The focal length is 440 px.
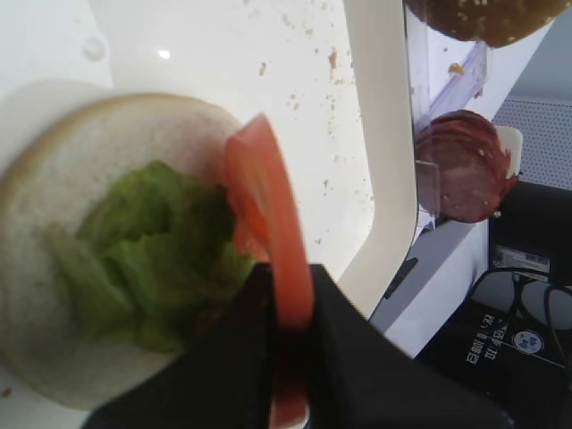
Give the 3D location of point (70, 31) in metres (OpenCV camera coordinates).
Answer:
(-0.052, -0.039, 0.105)

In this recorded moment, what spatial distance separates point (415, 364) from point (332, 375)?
14 millimetres

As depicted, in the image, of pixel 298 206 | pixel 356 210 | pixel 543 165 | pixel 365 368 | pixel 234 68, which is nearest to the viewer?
pixel 365 368

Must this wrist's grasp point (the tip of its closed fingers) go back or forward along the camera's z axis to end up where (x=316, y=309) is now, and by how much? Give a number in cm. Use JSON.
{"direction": "back", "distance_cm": 3.0}

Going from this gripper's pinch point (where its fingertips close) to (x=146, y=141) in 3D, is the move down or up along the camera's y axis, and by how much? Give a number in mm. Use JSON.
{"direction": "up", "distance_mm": 41}

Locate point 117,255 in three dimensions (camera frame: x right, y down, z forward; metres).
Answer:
(-0.038, 0.014, 0.098)

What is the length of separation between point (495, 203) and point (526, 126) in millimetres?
1566

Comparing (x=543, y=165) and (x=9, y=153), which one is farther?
(x=543, y=165)

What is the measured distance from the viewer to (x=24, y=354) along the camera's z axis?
104mm

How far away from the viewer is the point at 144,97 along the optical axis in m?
0.114

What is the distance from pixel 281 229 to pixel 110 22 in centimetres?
7.0

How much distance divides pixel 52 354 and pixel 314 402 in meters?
0.065

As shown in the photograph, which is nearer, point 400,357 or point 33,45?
point 400,357

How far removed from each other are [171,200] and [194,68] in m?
0.046

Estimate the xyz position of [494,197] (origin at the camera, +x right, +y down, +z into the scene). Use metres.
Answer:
(0.115, 0.002, 0.245)

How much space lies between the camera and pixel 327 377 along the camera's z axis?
2.71 inches

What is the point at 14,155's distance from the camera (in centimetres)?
10.2

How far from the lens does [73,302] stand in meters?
0.106

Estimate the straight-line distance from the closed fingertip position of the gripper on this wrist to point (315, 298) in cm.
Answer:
2.6

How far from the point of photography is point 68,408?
0.423 feet

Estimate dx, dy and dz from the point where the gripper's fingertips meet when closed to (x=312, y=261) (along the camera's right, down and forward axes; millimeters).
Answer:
(12, 6, 101)

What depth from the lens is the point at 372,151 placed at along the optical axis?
241 mm

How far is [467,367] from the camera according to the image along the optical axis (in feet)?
8.624

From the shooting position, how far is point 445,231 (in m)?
0.419

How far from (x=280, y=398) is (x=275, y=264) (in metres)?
0.032

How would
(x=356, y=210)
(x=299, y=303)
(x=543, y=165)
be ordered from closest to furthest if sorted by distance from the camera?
(x=299, y=303), (x=356, y=210), (x=543, y=165)

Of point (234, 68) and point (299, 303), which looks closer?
point (299, 303)
